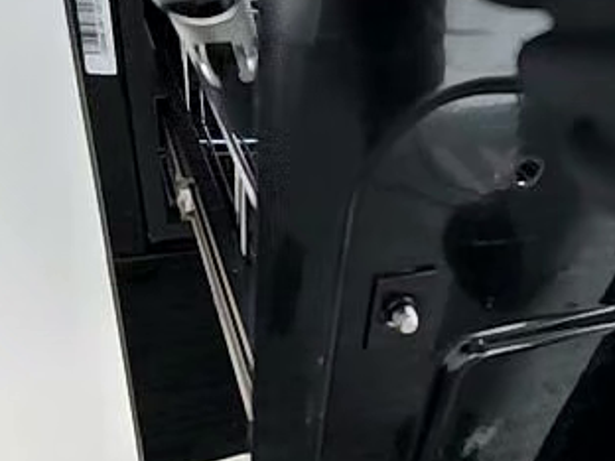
Looking through the camera, the spot at 614,255 is about 5.0 inches away.
Ranking the spot at 62,8 and the spot at 521,239 by depth, the farther comes out as the spot at 62,8.
The spot at 521,239 and the spot at 284,263 are 2.0 inches apart.
Looking through the camera, the spot at 521,67 is about 2.6 inches away.
A straight line from the spot at 265,60 to the spot at 521,67 would be 1.7 inches long.
